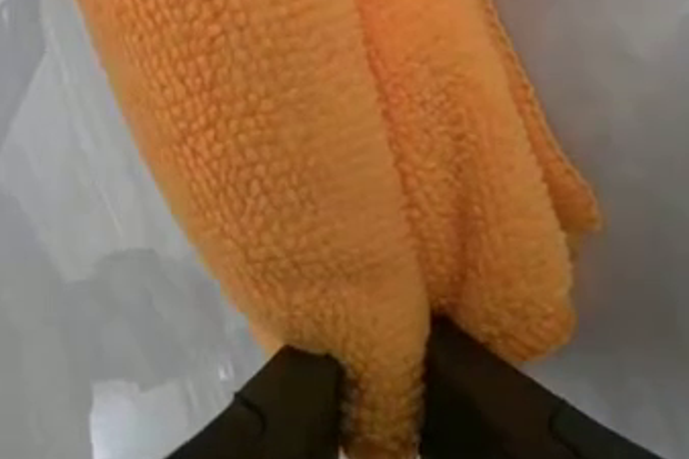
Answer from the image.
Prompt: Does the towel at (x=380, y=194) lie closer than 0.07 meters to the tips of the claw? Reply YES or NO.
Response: YES

